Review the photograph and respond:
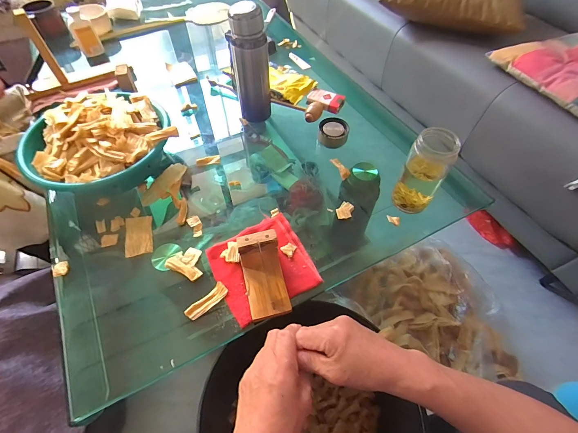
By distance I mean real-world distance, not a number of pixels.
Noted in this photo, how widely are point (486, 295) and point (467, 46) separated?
717 millimetres

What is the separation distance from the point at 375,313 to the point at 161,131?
654 millimetres

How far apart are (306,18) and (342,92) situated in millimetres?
524

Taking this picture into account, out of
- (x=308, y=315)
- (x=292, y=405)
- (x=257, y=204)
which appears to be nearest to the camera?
(x=292, y=405)

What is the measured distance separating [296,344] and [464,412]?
18.4 cm

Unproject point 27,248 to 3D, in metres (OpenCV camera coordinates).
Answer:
(-0.658, 0.080, 0.757)

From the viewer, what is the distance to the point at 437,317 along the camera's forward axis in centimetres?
82.4

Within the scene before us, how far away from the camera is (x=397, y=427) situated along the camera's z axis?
1.883 ft

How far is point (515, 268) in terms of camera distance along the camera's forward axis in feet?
3.544

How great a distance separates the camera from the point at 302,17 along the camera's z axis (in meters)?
1.404

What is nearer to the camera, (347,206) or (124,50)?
(347,206)

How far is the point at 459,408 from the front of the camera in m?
0.308

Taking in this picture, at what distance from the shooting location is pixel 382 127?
102.7 centimetres

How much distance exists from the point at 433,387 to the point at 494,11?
91.3 centimetres

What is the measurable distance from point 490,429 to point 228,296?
1.166ft

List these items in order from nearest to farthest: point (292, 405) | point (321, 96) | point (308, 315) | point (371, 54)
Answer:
1. point (292, 405)
2. point (308, 315)
3. point (321, 96)
4. point (371, 54)

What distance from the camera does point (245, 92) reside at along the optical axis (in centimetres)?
66.7

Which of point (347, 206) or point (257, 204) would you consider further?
point (257, 204)

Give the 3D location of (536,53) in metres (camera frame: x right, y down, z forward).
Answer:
(0.577, -0.382, 0.703)

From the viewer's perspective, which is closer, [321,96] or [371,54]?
[321,96]

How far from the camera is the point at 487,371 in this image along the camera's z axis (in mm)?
756

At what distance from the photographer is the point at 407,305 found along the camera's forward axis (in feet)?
2.777

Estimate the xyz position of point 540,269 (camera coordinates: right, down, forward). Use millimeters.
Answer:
(884, 188, 1058)
